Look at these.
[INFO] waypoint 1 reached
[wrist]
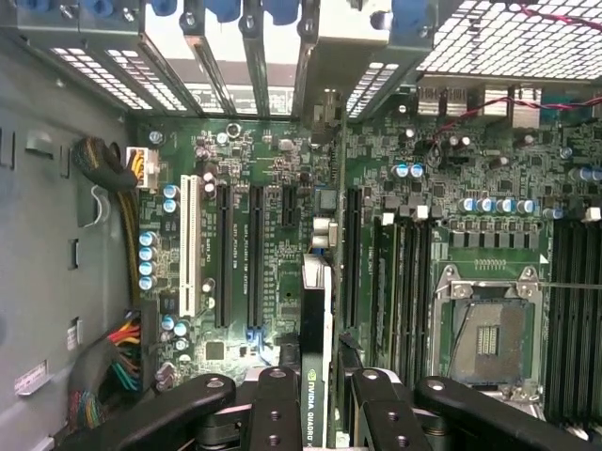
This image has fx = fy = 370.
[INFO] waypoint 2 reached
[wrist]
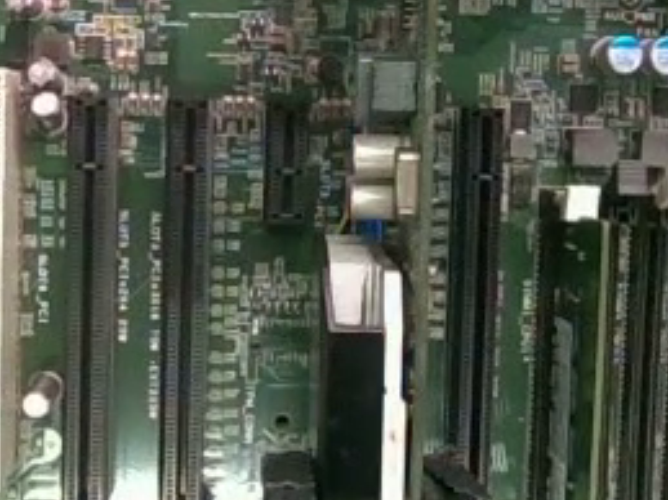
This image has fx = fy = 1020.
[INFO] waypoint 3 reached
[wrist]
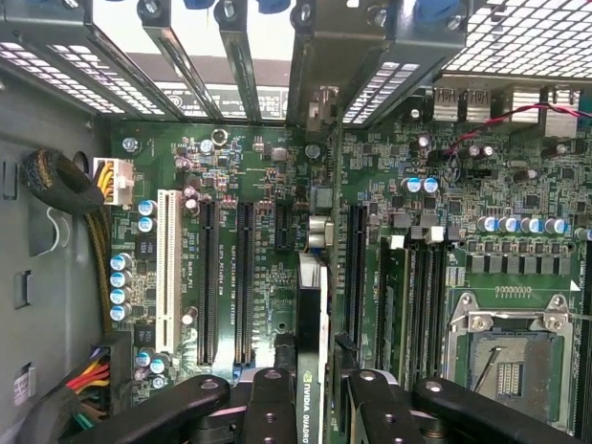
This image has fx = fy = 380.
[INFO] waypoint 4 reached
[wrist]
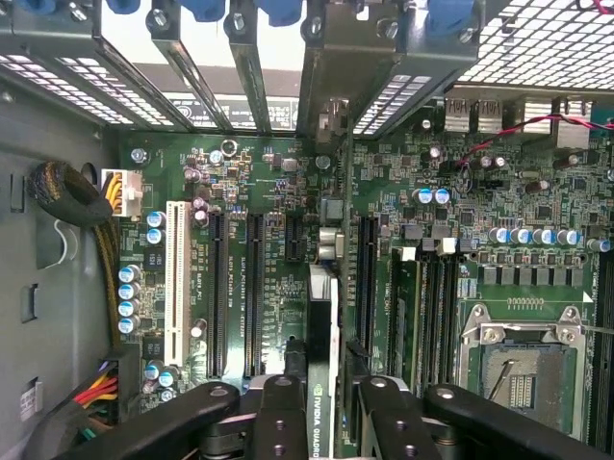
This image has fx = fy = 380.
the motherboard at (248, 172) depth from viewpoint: 20.9 cm.
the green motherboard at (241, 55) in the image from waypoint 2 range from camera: 21.4 cm.
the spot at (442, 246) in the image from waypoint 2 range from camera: 22.0 cm.
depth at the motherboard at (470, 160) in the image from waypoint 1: 24.3 cm.
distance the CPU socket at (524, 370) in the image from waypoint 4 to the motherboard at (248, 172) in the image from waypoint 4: 19.5 cm.
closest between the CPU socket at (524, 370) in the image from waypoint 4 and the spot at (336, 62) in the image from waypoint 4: The spot at (336, 62) in the image from waypoint 4.
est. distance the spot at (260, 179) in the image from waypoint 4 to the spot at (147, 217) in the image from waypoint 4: 6.3 cm.
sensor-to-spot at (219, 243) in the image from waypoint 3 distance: 20.9 cm.
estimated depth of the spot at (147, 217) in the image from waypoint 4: 20.1 cm.
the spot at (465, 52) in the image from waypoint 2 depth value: 21.8 cm.
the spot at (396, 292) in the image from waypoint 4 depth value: 21.4 cm.
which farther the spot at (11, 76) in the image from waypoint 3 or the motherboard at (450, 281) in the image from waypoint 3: The motherboard at (450, 281) in the image from waypoint 3.
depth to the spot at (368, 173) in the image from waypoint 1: 24.1 cm.
